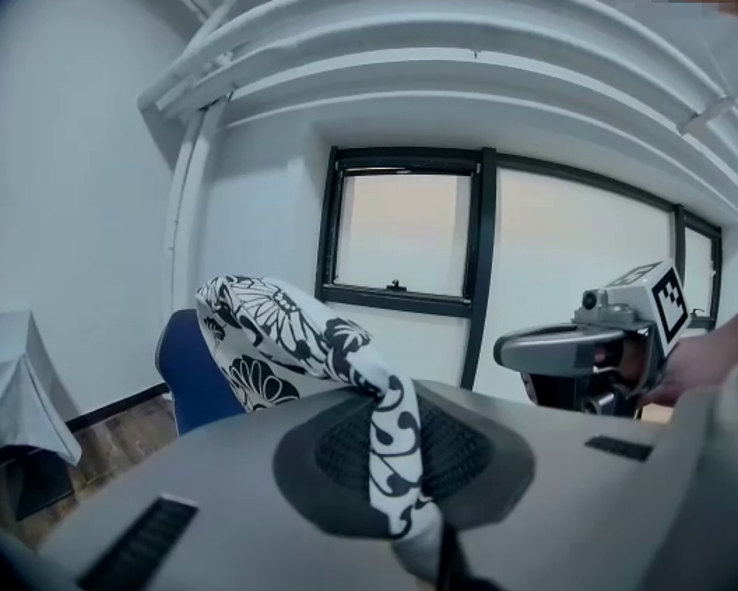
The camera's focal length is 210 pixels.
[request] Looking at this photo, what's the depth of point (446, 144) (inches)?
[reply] 35.7
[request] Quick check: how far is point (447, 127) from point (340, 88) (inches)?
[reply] 23.4
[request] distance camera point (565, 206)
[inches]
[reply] 31.1
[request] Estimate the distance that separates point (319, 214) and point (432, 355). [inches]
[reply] 39.4
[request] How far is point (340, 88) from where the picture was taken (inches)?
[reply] 31.4
